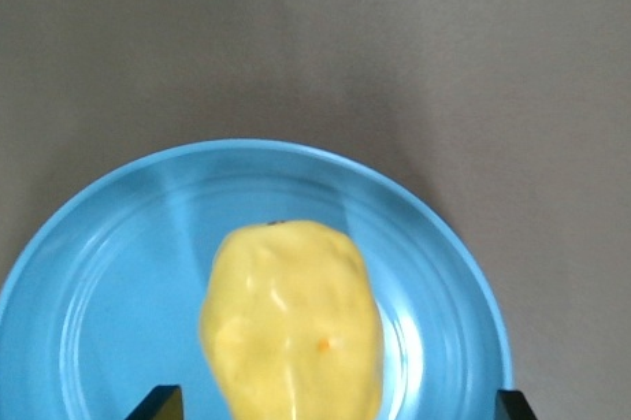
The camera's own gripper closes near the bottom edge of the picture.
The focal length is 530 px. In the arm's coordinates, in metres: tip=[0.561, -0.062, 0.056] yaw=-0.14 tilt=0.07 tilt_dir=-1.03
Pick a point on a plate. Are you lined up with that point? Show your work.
Plate: at (93, 326)
Spot straight below the gripper: (343, 389)
Gap right in the picture ≈ -0.102 m
Gap up in the picture ≈ 0.004 m
Picture right, in the arm's axes = (cos(yaw), sin(yaw)) = (cos(-0.14), sin(-0.14)) = (0.990, -0.140)
Picture up, in the arm's axes = (-sin(yaw), cos(yaw)) = (0.140, 0.990)
Move = gap right × picture right + gap up × picture up = -0.102 × (0.990, -0.140) + 0.004 × (0.140, 0.990) = (-0.100, 0.018) m
New position = tip + move = (0.561, -0.062) + (-0.100, 0.018) = (0.461, -0.044) m
Distance to move = √((-0.100)² + 0.018²) = 0.102 m
Lined up (within 0.02 m)? 0.102 ≥ 0.02, so no
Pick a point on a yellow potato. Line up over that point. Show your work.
Yellow potato: at (290, 322)
Spot straight below the gripper: (343, 389)
Gap right in the picture ≈ -0.016 m
Gap up in the picture ≈ 0.024 m
Picture right, in the arm's axes = (cos(yaw), sin(yaw)) = (cos(-0.14), sin(-0.14)) = (0.990, -0.140)
Picture up, in the arm's axes = (-sin(yaw), cos(yaw)) = (0.140, 0.990)
Move = gap right × picture right + gap up × picture up = -0.016 × (0.990, -0.140) + 0.024 × (0.140, 0.990) = (-0.012, 0.026) m
New position = tip + move = (0.561, -0.062) + (-0.012, 0.026) = (0.549, -0.036) m
Distance to move = √((-0.012)² + 0.026²) = 0.029 m
Lined up already (within 0.02 m)? 0.029 ≥ 0.02, so no
